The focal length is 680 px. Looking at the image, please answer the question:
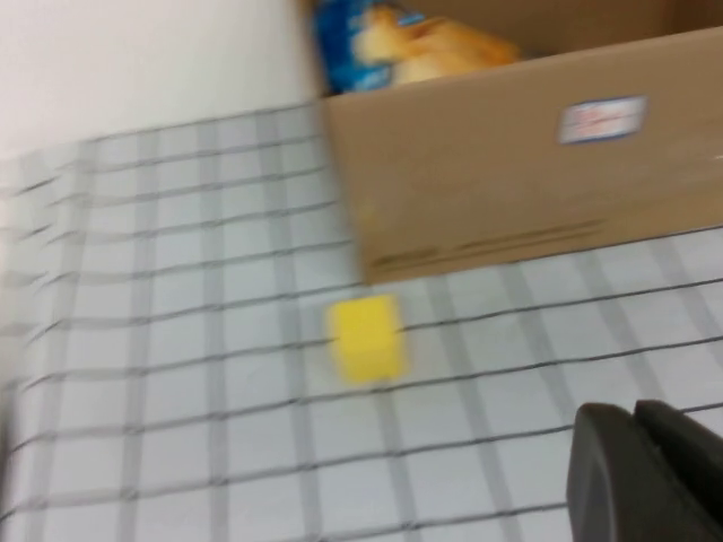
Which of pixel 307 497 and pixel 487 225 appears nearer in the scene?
pixel 307 497

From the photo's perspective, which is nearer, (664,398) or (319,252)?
(664,398)

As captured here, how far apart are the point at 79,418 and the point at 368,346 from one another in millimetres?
179

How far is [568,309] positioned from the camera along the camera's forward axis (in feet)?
1.39

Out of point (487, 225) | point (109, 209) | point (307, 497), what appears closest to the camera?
point (307, 497)

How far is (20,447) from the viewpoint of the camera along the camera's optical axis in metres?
0.40

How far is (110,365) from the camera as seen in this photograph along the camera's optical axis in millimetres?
431

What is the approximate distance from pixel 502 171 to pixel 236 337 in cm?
19.3

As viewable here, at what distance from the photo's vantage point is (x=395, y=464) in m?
0.37

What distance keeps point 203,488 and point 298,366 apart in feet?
0.29

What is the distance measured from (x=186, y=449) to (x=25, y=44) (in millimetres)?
332

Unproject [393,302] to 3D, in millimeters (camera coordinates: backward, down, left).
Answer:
(-441, 10, -23)

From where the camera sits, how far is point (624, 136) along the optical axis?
0.37 meters

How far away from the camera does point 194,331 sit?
0.44 m

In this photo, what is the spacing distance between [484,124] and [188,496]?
0.25 metres

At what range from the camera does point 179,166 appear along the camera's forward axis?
1.806 feet

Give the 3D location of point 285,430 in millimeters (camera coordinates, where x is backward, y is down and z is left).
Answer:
(-390, 82, 41)

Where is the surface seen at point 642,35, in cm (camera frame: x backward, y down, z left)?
(-56.4, -20.5, -23.2)

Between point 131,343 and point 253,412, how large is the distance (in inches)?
3.95

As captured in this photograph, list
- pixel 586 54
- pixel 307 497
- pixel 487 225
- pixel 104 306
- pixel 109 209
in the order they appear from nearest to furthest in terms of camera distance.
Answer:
1. pixel 586 54
2. pixel 307 497
3. pixel 487 225
4. pixel 104 306
5. pixel 109 209

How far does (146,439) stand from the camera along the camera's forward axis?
0.40 metres

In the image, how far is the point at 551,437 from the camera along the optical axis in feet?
1.22

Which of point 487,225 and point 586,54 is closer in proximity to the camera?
point 586,54
